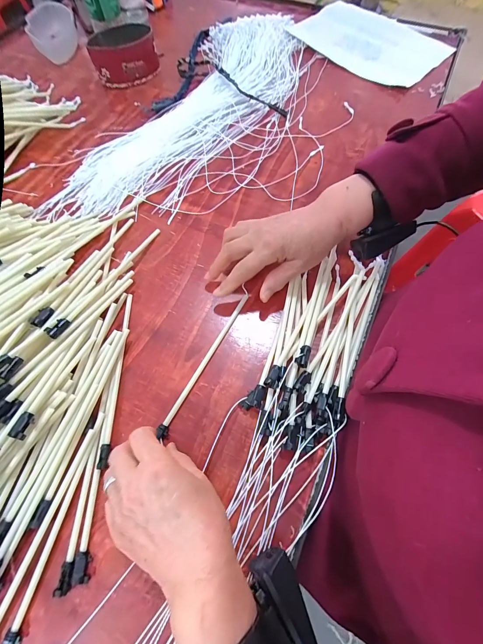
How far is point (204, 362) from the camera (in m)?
0.338
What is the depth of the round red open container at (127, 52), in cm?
56.4
